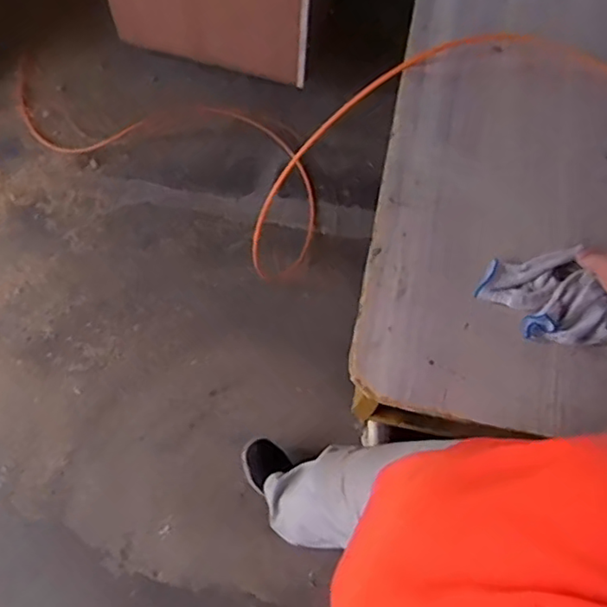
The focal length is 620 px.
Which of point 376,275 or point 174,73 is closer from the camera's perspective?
point 376,275

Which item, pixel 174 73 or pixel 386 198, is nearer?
pixel 386 198

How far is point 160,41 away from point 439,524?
73.03 inches

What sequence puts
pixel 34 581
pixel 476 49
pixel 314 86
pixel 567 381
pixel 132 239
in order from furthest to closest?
pixel 314 86
pixel 132 239
pixel 34 581
pixel 476 49
pixel 567 381

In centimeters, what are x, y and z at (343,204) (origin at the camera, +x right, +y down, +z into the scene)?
(12.6, -31.0, 192.6)

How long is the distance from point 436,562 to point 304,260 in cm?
136.9

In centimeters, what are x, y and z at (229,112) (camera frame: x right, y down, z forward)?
(-23.0, -59.4, 191.6)

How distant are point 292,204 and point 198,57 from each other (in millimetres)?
566

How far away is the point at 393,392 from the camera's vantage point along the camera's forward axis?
87.6 cm

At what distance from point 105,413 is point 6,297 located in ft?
1.479

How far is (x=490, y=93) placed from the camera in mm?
1115

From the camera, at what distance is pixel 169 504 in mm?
1522

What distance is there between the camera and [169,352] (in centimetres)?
168.4

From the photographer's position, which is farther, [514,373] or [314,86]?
[314,86]

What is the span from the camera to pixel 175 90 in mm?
1969

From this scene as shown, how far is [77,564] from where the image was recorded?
1490mm

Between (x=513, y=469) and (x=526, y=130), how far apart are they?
0.862 m

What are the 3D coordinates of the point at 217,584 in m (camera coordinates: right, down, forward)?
(-0.203, 0.666, 1.479)

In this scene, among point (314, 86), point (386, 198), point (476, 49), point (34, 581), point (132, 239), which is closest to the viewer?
point (386, 198)

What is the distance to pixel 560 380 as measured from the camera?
879mm

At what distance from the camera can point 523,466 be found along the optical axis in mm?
405

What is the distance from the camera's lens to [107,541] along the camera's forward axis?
1507 millimetres

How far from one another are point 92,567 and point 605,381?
1230mm
